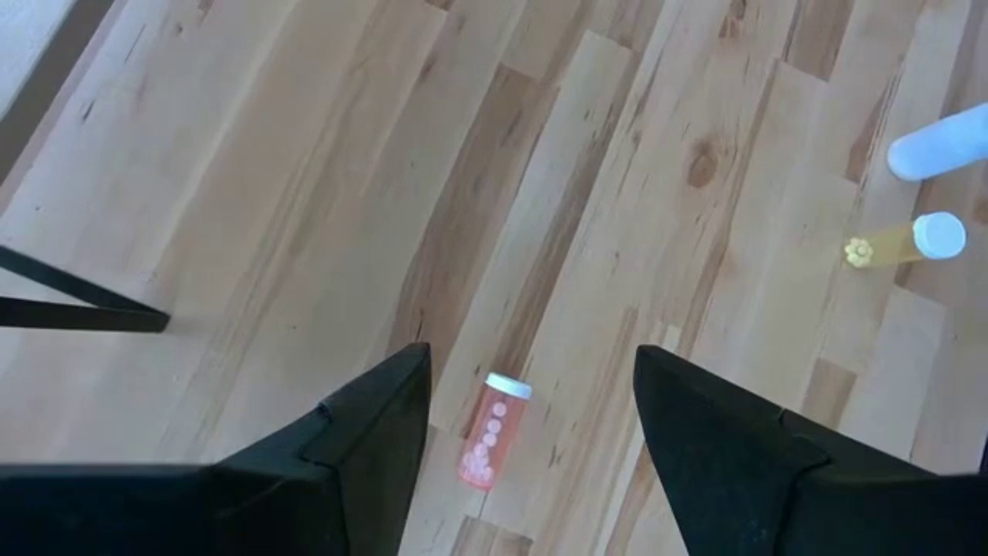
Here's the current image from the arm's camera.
Query: Suppose the camera sits at the origin with axes x right, y down, z forward. Where, in inches, is the pink vial?
Result: (0.2, 2.6, 11.9)
Query: from the fingertips to the white bottle, what's the x, y, z offset in inches? axes are x right, y down, z forward.
Result: (11.0, -4.2, 8.4)
